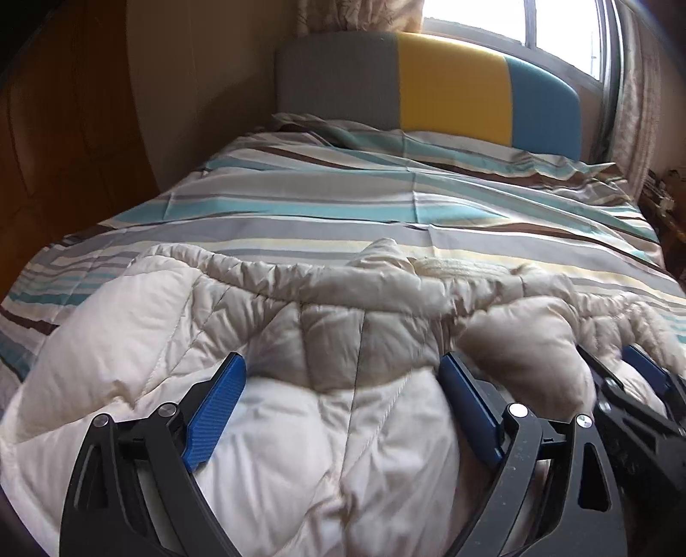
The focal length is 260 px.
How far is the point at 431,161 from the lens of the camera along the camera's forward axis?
2.055ft

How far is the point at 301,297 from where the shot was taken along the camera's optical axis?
0.122m

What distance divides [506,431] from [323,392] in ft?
0.230

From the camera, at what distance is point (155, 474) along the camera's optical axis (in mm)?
38

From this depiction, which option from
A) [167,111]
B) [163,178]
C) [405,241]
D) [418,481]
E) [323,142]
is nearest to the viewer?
[418,481]

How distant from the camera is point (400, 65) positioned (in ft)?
1.849

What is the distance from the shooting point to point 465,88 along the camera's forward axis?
0.571 metres

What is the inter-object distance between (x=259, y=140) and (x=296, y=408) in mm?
663

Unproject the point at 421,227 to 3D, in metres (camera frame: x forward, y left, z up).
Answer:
(0.268, -0.082, 0.062)

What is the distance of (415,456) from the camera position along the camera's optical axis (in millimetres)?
73

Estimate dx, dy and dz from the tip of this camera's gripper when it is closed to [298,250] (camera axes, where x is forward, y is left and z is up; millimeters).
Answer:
(111, 42, 69)

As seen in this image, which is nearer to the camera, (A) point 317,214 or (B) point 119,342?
(B) point 119,342

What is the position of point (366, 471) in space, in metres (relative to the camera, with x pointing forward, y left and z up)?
(0.072, -0.007, -0.061)

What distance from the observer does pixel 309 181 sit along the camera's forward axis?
0.409m

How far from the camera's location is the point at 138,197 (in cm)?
109.1

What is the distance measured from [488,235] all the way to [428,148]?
0.498m

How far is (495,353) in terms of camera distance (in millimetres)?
100

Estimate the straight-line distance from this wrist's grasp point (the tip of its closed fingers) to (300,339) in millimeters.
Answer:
29

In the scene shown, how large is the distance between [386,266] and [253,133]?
2.394 feet

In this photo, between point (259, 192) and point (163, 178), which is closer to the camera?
point (259, 192)

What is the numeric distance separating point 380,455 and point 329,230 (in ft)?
0.733

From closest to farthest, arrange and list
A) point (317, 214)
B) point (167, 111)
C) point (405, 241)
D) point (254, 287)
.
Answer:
point (254, 287), point (405, 241), point (317, 214), point (167, 111)

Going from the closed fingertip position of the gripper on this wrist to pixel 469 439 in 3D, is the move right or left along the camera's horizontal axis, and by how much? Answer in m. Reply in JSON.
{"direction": "right", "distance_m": 0.043}

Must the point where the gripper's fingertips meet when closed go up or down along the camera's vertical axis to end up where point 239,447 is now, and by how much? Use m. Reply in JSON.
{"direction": "down", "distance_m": 0.020}

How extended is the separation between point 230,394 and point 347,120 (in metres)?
0.790

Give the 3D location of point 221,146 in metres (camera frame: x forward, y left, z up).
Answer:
(1.054, 0.591, 0.678)

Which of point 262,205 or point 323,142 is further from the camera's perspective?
point 323,142
